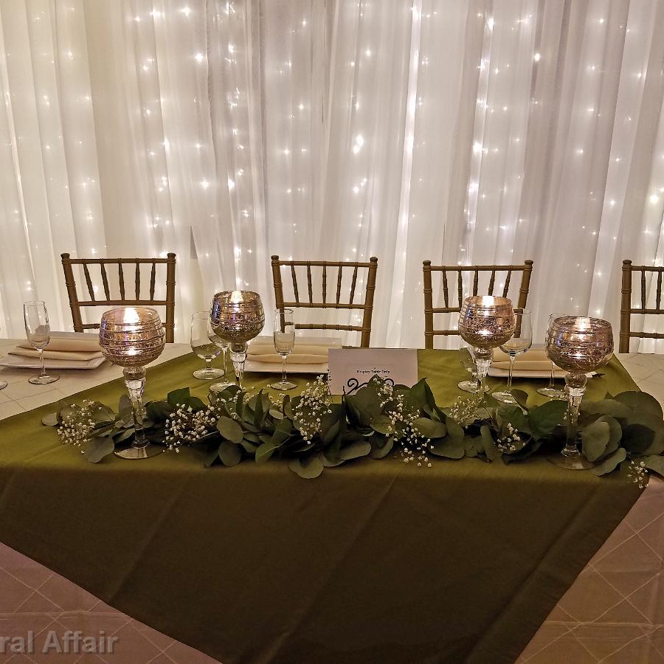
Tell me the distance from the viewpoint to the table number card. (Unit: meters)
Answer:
1.74 m
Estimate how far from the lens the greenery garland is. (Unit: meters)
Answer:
1.53 m
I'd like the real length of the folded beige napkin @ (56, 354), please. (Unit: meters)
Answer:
0.22 m
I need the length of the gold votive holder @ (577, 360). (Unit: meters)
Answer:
0.28 m
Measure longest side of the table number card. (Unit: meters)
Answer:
0.19 m
